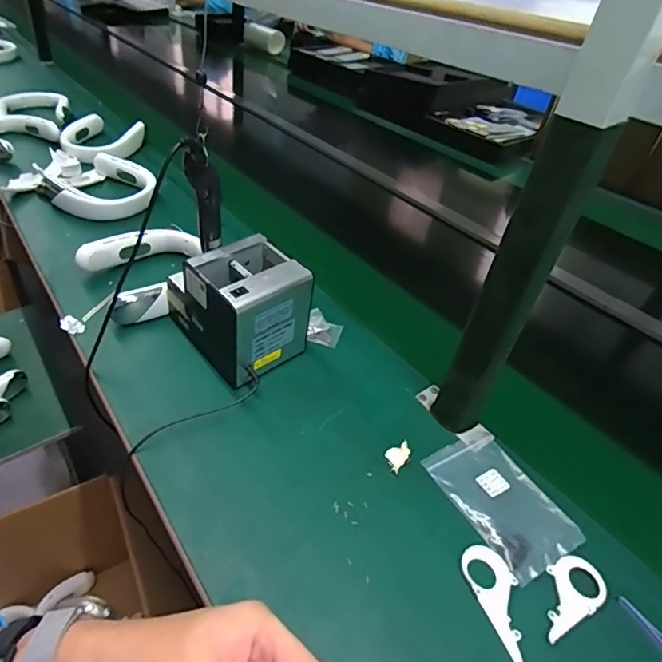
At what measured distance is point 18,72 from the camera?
1630mm

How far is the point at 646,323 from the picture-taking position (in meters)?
1.37

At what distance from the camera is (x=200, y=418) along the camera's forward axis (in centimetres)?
58.8

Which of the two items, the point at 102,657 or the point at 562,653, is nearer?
the point at 102,657

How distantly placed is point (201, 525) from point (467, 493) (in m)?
0.30

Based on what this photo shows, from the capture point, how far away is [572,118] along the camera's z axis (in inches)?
15.27

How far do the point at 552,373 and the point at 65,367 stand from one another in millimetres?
1363

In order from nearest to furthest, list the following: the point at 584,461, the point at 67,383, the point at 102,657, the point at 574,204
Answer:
the point at 102,657
the point at 574,204
the point at 584,461
the point at 67,383

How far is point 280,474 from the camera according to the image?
1.835 ft

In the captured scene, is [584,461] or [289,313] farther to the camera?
[584,461]

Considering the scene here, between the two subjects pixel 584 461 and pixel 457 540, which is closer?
pixel 457 540

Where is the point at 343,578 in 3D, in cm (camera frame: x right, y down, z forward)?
(0.8, 23.9, 49.6)

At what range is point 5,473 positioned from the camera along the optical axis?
44.09 inches

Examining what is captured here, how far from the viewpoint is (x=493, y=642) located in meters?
0.48

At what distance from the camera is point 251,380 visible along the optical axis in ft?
2.12

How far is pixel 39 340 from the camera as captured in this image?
47.81 inches

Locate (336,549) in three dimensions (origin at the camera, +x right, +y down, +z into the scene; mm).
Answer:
(1, 220, 514)

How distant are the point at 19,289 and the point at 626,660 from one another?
1.62m

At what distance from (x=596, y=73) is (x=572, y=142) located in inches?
2.10

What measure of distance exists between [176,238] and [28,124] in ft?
2.32

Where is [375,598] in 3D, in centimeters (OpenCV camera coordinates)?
(3.7, 25.0, 48.6)

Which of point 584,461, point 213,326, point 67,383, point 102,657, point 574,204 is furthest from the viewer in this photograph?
point 67,383

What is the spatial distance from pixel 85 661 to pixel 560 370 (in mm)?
1344
